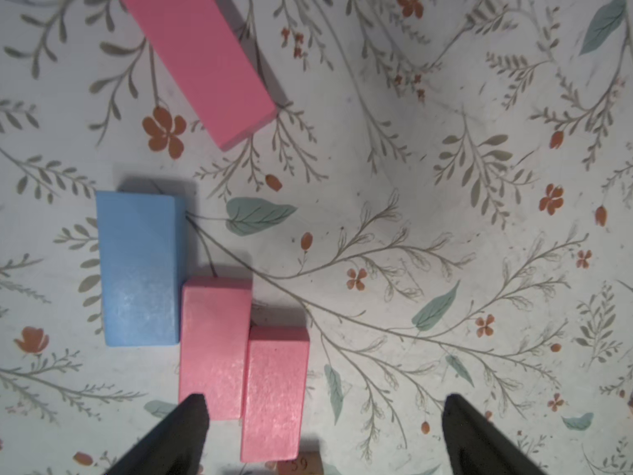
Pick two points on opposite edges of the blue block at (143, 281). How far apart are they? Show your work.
Actual span ~ 6.1 cm
Opposite edges: (141, 193), (145, 346)
Span in the image = sqrt((145 - 141)**2 + (346 - 193)**2) = 153 px
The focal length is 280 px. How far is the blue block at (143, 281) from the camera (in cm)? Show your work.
Distance = focal length * actual span / span in the image = 280 * 6.1 / 153 = 11.2 cm
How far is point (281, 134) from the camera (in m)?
0.130
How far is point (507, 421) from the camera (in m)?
0.182
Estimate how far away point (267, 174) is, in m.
0.132
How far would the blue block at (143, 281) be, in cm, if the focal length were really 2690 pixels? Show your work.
Distance = focal length * actual span / span in the image = 2690 * 6.1 / 153 = 107.2 cm
